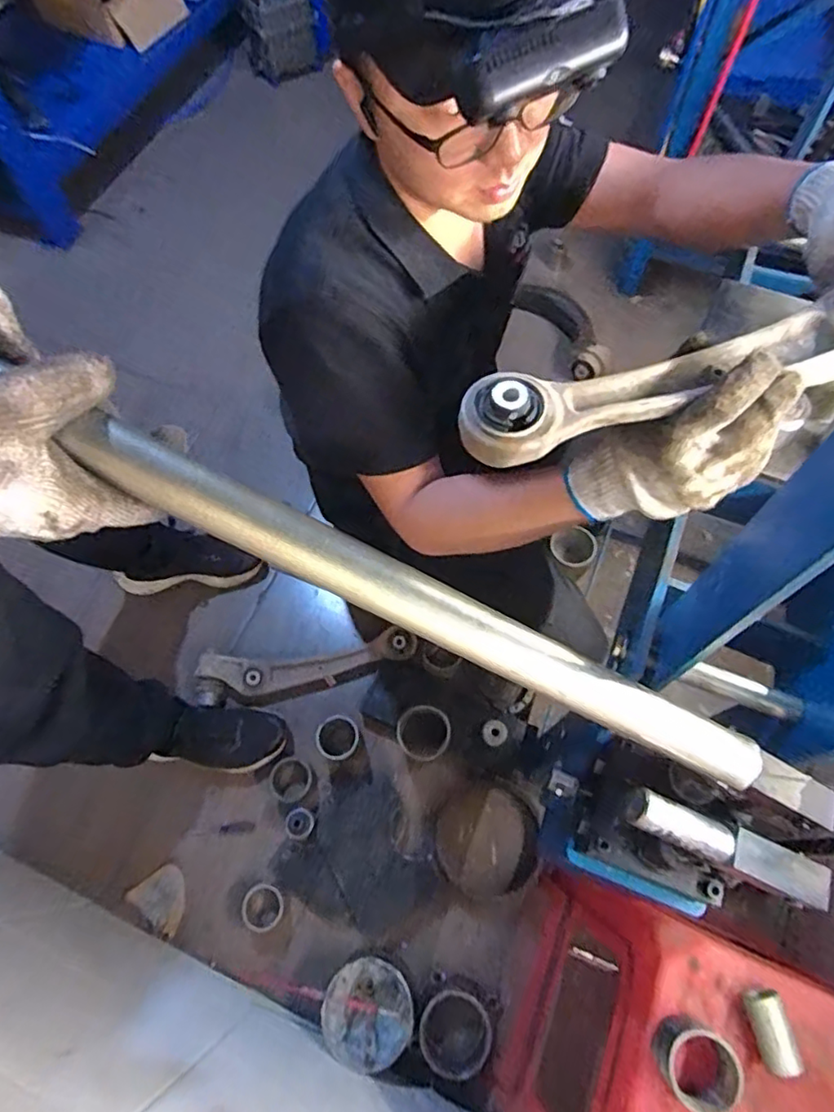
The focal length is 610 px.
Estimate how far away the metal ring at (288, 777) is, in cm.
102.1
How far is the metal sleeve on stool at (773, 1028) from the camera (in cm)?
53.1
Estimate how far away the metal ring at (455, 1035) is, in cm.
85.7
